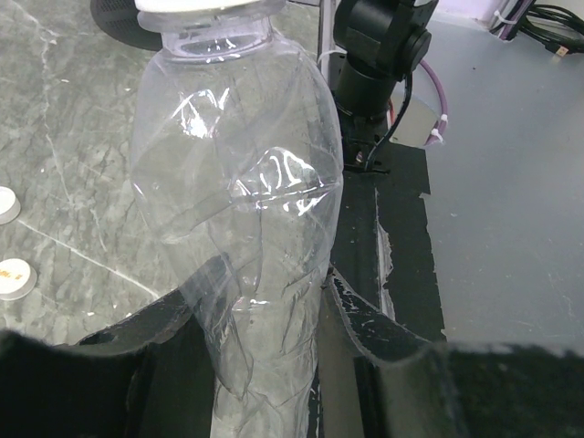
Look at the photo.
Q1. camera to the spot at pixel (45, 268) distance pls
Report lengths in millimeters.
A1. 309mm

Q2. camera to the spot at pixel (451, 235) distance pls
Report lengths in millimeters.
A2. 388mm

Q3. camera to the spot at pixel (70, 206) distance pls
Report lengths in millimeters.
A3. 343mm

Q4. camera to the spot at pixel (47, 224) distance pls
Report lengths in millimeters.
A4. 331mm

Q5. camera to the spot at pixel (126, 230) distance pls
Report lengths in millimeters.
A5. 339mm

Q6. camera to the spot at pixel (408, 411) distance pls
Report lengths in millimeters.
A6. 46mm

